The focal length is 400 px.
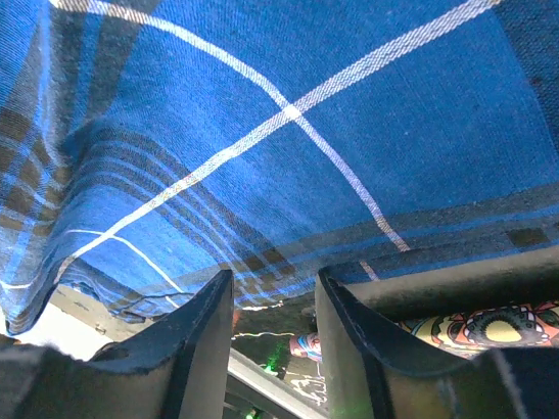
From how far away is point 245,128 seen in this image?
97mm

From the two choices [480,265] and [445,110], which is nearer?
[445,110]

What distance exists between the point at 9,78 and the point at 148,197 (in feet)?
0.195

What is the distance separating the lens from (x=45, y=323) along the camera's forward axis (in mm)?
433

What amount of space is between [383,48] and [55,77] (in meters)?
0.062

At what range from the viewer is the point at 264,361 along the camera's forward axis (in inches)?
10.06

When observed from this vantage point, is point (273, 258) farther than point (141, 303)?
No

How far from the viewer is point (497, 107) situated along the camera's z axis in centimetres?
7.1

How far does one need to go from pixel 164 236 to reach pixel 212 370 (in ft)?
0.254

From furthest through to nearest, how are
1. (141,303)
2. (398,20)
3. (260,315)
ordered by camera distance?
(141,303), (260,315), (398,20)

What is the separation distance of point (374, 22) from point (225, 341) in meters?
0.096

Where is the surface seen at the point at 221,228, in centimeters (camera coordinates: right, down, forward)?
(-2.0, 0.7, 13.8)

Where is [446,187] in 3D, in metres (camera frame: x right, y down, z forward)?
(0.035, -0.005, 0.084)

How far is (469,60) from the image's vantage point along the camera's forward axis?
0.221 feet

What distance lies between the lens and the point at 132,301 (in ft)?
0.768

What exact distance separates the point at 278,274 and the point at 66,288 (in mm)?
205

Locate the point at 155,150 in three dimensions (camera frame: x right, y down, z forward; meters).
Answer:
(-0.035, -0.017, 0.115)

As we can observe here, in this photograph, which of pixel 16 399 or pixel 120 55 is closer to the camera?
pixel 16 399

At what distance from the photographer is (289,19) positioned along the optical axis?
0.072 meters

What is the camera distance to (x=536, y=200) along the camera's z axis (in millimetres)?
80

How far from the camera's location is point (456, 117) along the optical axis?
75mm

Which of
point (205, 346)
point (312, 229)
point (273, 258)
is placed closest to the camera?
point (205, 346)

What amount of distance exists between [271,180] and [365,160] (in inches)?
1.09
